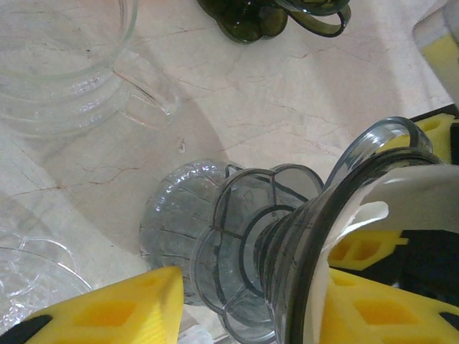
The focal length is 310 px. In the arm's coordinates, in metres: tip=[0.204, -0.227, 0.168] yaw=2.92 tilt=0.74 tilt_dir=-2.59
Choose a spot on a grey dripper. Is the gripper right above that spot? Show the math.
Grey dripper: pixel (254, 251)
Where the gripper would land: (244, 282)
Offset right in the picture ≈ 0.036 m
Offset up in the picture ≈ -0.004 m
Picture right, in the arm's axes = (cos(yaw), sin(yaw)) = (cos(2.92), sin(2.92)) = (-0.976, 0.220)
Picture up, in the arm's axes = (-sin(yaw), cos(yaw)) = (-0.220, -0.976)
Move = offset right × picture right + offset up × picture up = 0.036 × (-0.976, 0.220) + (-0.004) × (-0.220, -0.976) = (-0.034, 0.012) m
Goal = tip + move = (0.204, -0.227) + (-0.034, 0.012) = (0.170, -0.215) m
Distance to move = √((-0.034)² + 0.012²) = 0.036 m
Lined up (within 0.02 m)? 0.036 ≥ 0.02, so no
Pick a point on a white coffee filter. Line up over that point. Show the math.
White coffee filter: pixel (411, 200)
Where the gripper would land: (244, 282)
Offset right in the picture ≈ 0.049 m
Offset up in the picture ≈ 0.024 m
Picture right, in the arm's axes = (cos(yaw), sin(yaw)) = (cos(2.92), sin(2.92)) = (-0.976, 0.220)
Picture up, in the arm's axes = (-sin(yaw), cos(yaw)) = (-0.220, -0.976)
Move = offset right × picture right + offset up × picture up = 0.049 × (-0.976, 0.220) + 0.024 × (-0.220, -0.976) = (-0.053, -0.013) m
Goal = tip + move = (0.204, -0.227) + (-0.053, -0.013) = (0.151, -0.240) m
Distance to move = √((-0.053)² + (-0.013)²) = 0.055 m
Lined up to begin with (within 0.02 m)? 0.055 ≥ 0.02, so no
